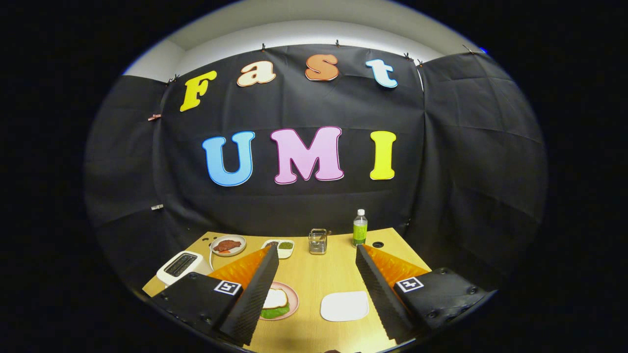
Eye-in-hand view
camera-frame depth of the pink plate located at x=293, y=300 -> It's about 36.8 centimeters away.
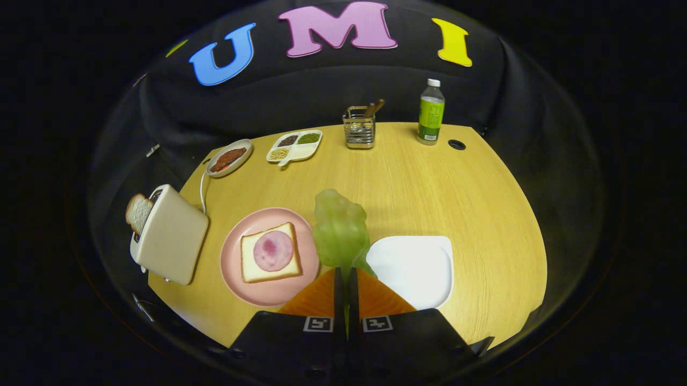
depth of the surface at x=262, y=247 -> It's about 26.0 centimeters away.
